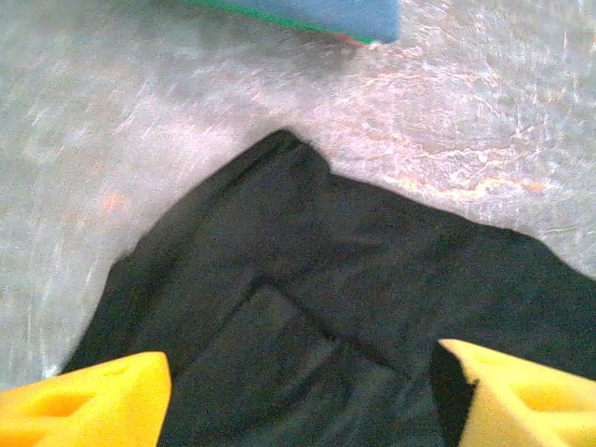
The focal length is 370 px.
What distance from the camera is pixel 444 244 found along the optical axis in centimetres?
32.4

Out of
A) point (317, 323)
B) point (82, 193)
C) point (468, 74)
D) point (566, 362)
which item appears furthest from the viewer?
point (566, 362)

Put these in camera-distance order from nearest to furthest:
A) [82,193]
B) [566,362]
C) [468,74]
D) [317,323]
[82,193] → [317,323] → [468,74] → [566,362]

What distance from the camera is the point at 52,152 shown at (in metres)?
0.255

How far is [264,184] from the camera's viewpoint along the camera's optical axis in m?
0.289

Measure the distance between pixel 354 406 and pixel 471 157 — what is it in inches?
9.63

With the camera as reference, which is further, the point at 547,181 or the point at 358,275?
the point at 547,181

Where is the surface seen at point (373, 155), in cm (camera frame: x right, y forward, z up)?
(6.9, 31.3, 5.8)

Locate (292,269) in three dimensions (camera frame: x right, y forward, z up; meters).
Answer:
(0.000, 0.296, -0.036)

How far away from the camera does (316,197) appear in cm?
30.0

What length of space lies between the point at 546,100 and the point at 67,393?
0.436m

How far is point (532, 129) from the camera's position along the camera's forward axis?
1.152 ft

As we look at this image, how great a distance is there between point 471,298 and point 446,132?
6.00 inches

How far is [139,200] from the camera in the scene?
26.9 centimetres

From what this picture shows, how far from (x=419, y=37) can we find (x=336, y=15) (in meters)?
0.127

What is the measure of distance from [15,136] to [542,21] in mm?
466

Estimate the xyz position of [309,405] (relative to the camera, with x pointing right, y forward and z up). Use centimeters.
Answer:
(1.3, 29.9, -14.9)

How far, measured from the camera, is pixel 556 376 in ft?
0.219

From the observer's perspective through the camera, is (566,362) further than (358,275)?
Yes

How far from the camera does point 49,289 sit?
0.256 m

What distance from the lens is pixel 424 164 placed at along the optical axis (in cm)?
32.4

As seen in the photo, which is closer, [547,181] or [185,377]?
[185,377]

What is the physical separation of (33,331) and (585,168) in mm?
508
